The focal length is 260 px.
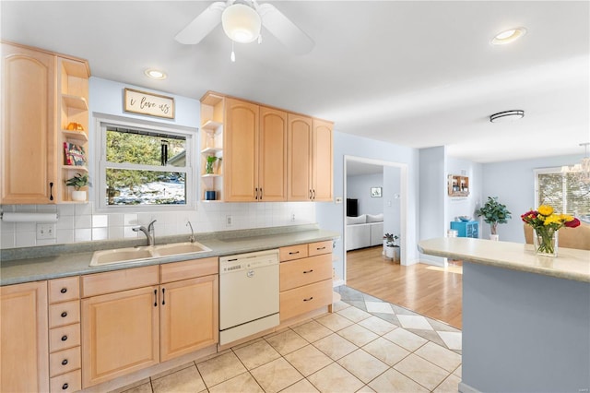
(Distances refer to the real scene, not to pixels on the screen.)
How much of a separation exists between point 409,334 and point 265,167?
2277 millimetres

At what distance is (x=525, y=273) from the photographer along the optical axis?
5.01 ft

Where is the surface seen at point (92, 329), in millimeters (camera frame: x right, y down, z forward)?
(-1368, 901, 1735)

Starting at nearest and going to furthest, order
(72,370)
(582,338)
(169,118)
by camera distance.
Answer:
1. (582,338)
2. (72,370)
3. (169,118)

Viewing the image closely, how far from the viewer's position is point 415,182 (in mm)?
5266

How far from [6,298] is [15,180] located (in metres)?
0.77

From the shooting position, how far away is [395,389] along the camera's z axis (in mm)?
1842

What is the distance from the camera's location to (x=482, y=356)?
5.62 ft

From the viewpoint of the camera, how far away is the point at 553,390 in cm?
145

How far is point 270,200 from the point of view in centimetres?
292

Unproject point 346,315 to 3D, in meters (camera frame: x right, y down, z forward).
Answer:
(0.59, 1.39, 2.98)

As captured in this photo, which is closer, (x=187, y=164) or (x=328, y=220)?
(x=187, y=164)

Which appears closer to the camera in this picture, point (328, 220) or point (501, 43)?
point (501, 43)

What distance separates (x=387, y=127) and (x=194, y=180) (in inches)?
108

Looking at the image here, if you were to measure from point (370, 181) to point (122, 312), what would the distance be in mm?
8689

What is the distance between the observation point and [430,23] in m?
1.52

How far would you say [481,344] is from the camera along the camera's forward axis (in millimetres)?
1719

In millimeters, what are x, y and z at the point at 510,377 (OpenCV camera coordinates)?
(1343, 1130, 1602)

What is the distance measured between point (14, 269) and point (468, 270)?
3.02m

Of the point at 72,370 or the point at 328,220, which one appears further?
the point at 328,220

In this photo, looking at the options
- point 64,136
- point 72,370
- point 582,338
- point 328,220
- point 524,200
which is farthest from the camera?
point 524,200

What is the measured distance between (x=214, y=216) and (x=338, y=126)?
2.14 m

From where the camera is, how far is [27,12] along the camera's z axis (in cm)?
144
